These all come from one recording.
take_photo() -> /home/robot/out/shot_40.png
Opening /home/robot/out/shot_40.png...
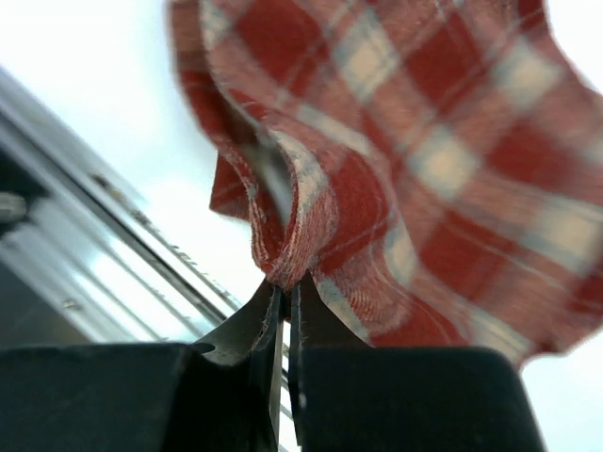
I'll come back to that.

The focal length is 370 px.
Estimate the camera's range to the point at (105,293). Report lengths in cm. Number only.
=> 33.9
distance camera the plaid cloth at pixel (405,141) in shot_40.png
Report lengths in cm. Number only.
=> 31.5
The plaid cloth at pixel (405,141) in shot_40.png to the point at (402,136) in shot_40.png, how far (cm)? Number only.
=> 0.5
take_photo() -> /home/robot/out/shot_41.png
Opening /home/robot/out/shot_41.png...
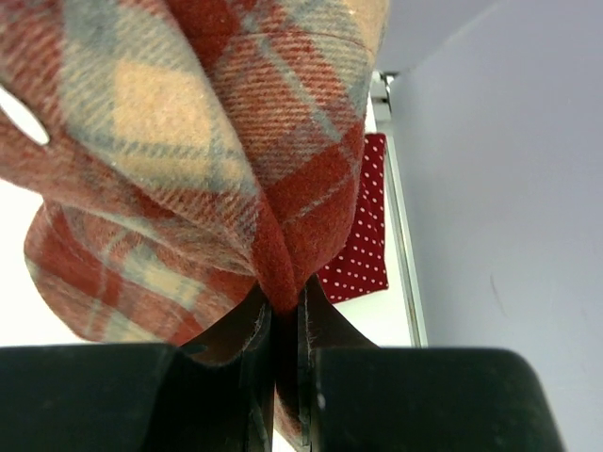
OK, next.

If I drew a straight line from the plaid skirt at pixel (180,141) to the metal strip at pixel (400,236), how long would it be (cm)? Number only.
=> 38.3
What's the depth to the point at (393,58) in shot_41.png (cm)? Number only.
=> 41.7
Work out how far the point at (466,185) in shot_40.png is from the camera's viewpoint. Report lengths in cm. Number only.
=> 31.8
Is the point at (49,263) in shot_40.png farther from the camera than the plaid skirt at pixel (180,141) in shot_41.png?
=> yes
